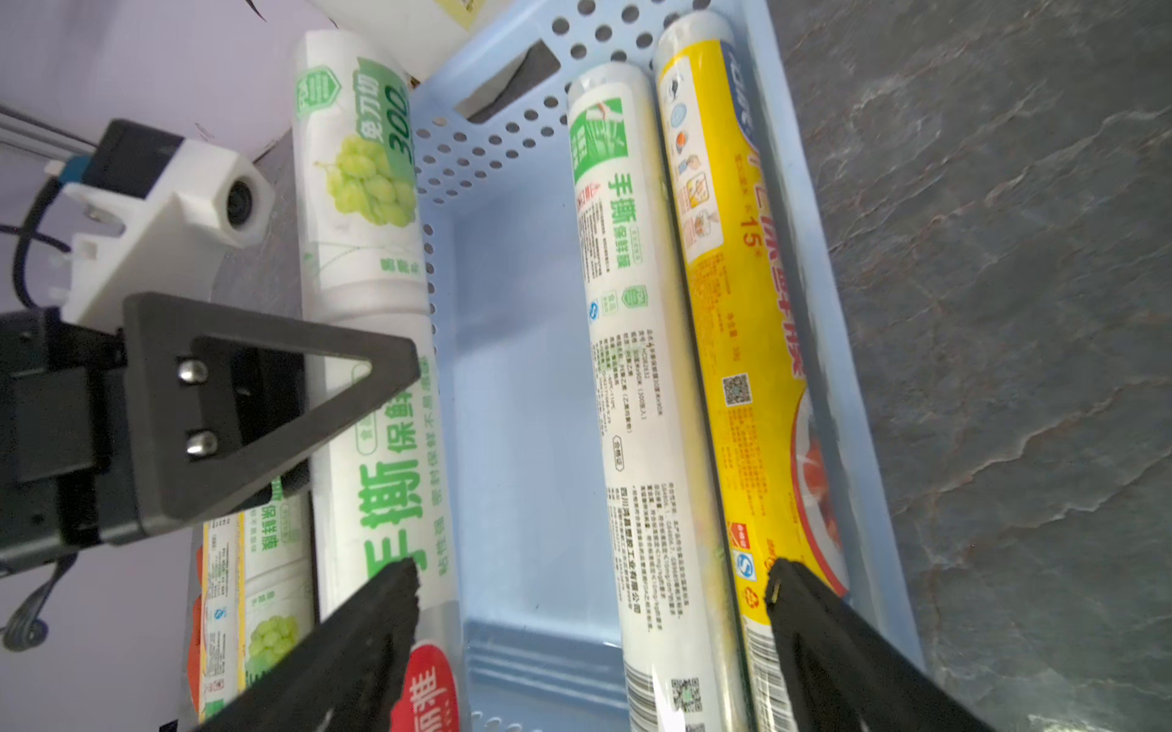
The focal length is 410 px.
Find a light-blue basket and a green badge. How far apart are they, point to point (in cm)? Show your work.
Light-blue basket: pixel (494, 176), depth ≈ 28.4 cm
Green badge: pixel (319, 87), depth ≈ 16.6 cm
Gap across the image ≈ 4.7 cm
Depth gap = 28.4 - 16.6 = 11.8 cm
Straight-line distance = √(gap across the image² + depth gap²) = √(4.7² + 11.8²) = 12.7 cm
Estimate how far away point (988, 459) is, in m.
0.15
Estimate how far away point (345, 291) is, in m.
0.15
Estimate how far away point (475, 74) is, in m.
0.21
